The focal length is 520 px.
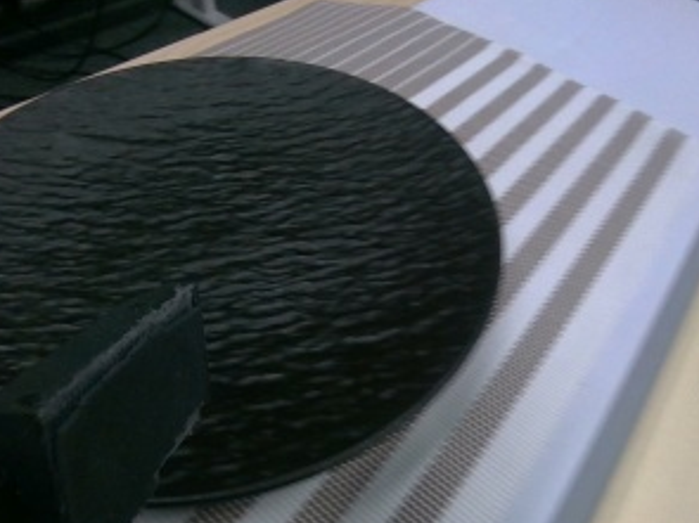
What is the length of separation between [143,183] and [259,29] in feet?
0.62

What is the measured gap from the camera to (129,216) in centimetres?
21.0

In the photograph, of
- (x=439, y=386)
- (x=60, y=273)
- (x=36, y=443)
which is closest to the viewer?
(x=36, y=443)

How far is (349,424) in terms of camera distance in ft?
0.48

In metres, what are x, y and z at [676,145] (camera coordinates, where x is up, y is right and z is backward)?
(0.066, 0.184, -0.270)

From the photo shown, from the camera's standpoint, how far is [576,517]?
5.86 inches

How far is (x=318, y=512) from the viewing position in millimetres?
151

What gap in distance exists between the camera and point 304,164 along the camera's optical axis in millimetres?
234

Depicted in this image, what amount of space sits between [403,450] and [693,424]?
10.1cm

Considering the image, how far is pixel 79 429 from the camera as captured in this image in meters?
0.06

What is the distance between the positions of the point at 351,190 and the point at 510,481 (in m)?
0.13

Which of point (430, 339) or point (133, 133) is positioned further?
point (133, 133)

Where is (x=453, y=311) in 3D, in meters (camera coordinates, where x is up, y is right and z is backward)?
(-0.017, 0.036, -0.173)

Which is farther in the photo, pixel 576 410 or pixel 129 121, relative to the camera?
pixel 129 121

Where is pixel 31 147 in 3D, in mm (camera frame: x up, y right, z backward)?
(45, -126, -221)

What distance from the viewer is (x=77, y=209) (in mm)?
208

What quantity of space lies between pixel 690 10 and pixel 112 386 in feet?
1.60

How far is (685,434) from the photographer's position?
0.16 m

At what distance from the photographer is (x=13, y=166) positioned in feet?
0.70

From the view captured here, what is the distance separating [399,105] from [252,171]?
76 mm

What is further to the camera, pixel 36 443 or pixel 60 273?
pixel 60 273

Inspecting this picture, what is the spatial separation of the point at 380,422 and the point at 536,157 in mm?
178

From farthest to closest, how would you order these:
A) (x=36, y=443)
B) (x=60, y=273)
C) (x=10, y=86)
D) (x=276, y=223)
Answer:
(x=10, y=86), (x=276, y=223), (x=60, y=273), (x=36, y=443)
